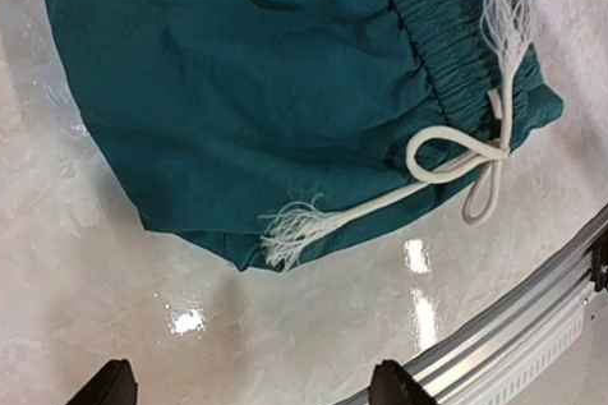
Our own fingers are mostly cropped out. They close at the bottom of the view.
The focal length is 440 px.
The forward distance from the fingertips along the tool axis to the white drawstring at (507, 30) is 138 mm.
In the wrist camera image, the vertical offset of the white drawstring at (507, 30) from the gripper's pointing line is 68 mm up.
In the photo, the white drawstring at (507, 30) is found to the right of the gripper.
